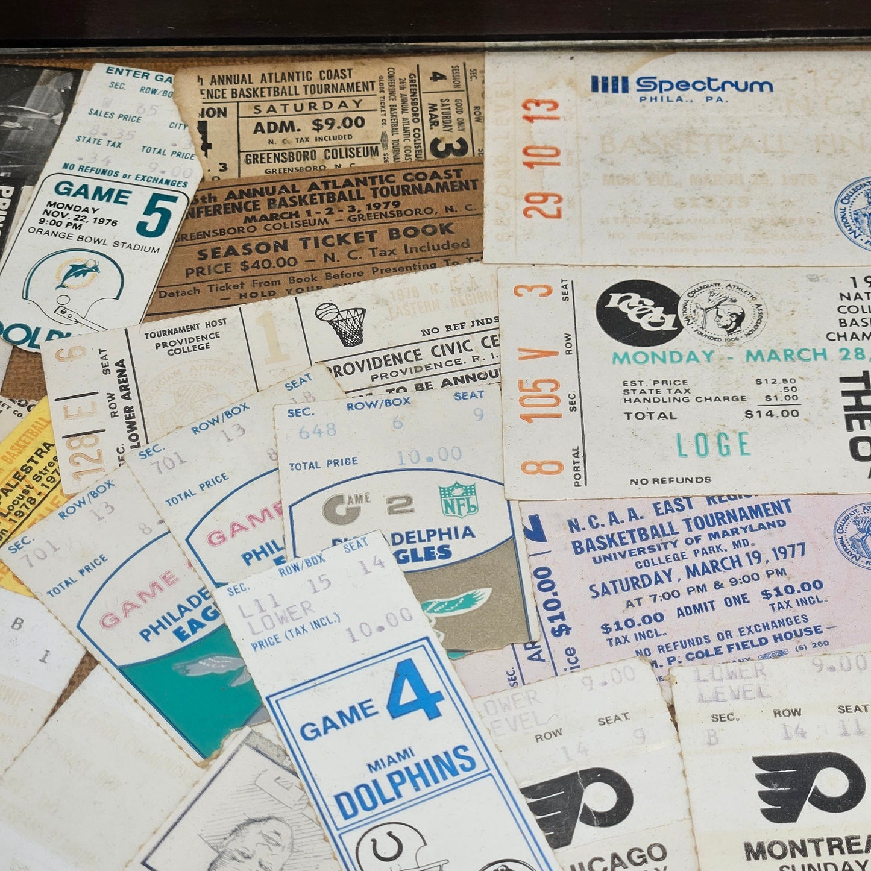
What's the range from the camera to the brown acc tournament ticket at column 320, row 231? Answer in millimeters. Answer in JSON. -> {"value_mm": 307}
